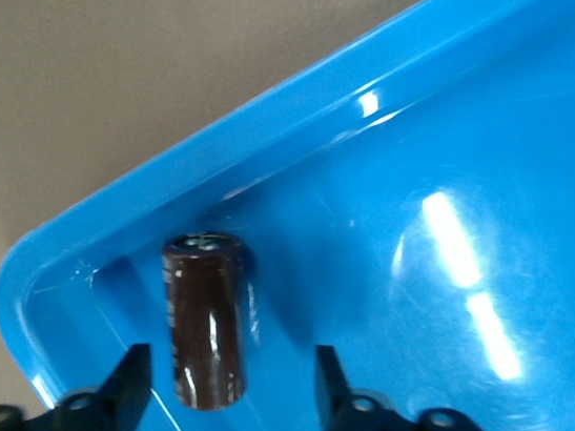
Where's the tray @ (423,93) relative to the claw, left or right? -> right
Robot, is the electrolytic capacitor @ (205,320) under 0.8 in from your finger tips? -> nope
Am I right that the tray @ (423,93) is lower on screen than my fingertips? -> nope
